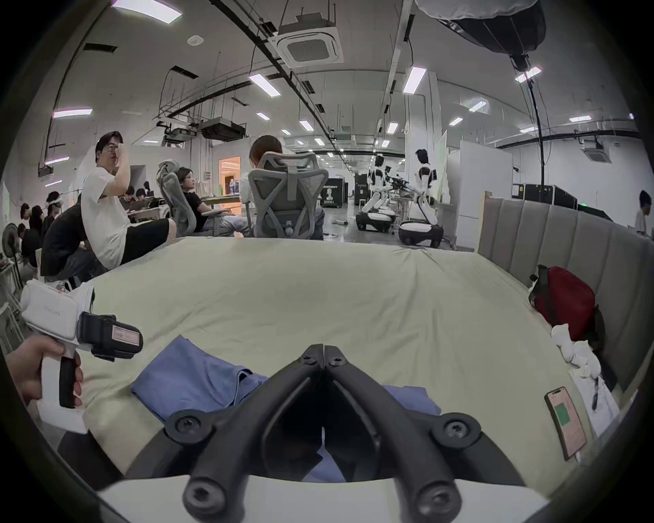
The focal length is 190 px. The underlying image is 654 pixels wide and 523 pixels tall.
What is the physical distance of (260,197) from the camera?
1.176 metres

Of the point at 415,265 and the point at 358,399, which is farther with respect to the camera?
the point at 415,265

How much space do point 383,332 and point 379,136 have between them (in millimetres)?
8255

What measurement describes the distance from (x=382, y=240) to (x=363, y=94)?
5.808 m

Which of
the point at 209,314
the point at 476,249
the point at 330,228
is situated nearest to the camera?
the point at 209,314

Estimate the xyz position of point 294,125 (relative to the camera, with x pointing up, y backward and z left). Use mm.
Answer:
(5467, -6470, 1317)

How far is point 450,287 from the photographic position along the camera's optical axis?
564mm

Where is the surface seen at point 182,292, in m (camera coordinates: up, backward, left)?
(-0.097, -0.498, 0.455)

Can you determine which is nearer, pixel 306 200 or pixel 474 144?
pixel 306 200

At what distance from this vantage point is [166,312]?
39.3 centimetres

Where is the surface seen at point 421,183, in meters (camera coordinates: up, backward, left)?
(1.153, -2.485, -1.388)

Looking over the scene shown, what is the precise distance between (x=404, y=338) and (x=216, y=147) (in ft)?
28.545

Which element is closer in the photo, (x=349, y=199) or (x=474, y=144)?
(x=474, y=144)

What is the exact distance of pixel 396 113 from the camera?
5.200 metres

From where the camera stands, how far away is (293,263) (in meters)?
0.751

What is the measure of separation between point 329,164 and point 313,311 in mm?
7902

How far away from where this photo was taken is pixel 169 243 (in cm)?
106.9

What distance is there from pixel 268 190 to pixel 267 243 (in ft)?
1.192

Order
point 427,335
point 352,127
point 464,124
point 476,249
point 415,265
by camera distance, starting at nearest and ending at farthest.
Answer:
1. point 427,335
2. point 415,265
3. point 476,249
4. point 464,124
5. point 352,127

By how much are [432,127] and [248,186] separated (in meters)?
5.907

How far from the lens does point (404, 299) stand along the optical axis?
19.93 inches

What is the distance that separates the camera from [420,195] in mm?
2610

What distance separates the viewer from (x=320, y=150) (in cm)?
722.8
